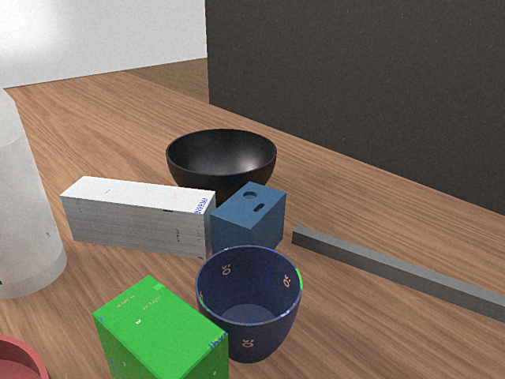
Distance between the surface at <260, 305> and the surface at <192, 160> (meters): 0.21
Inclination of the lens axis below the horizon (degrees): 31
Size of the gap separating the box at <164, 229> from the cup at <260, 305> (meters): 0.05
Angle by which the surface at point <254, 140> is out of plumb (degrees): 5
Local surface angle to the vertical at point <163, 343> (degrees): 90
